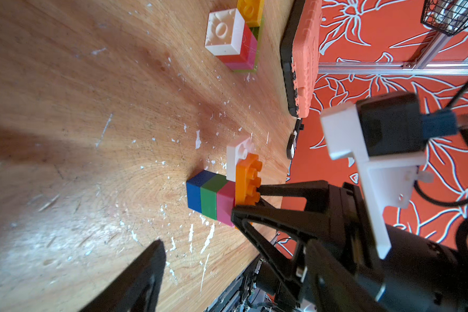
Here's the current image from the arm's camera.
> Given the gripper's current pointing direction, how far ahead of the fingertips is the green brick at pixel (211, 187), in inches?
3.4 inches.
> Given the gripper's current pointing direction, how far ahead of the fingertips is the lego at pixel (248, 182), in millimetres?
71 millimetres.
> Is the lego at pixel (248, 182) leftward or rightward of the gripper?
Right.
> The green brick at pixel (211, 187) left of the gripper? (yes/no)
Yes.
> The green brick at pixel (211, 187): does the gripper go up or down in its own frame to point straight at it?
Down.
